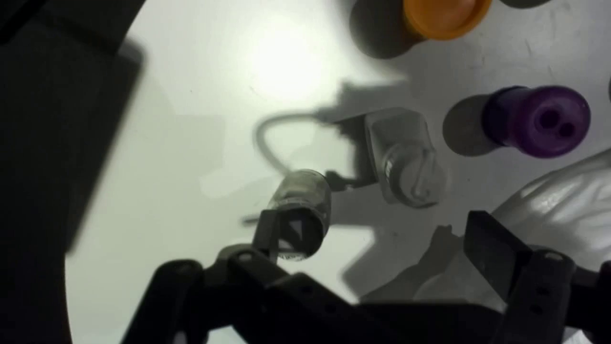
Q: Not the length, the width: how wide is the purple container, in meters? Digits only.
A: 0.044
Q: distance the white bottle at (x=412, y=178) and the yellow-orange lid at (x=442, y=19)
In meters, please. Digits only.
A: 0.110
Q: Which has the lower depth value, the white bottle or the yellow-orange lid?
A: white bottle
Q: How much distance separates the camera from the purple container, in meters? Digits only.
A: 0.219
